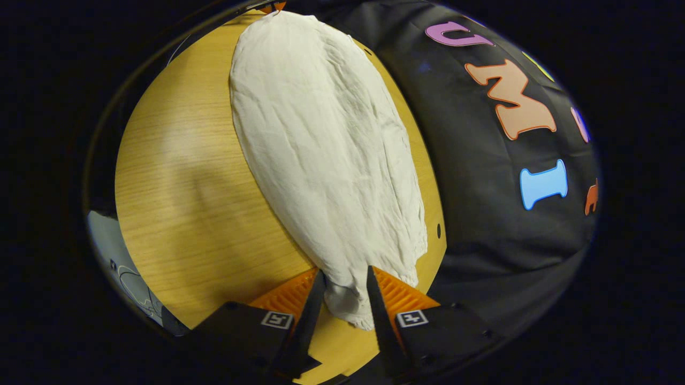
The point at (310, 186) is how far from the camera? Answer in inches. about 5.5 in
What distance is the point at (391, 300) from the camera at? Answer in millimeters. about 87 mm
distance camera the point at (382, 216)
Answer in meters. about 0.206 m
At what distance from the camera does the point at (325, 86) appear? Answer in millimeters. about 175 mm
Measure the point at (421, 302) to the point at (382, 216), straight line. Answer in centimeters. about 13.5 cm
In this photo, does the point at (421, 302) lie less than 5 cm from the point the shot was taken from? no
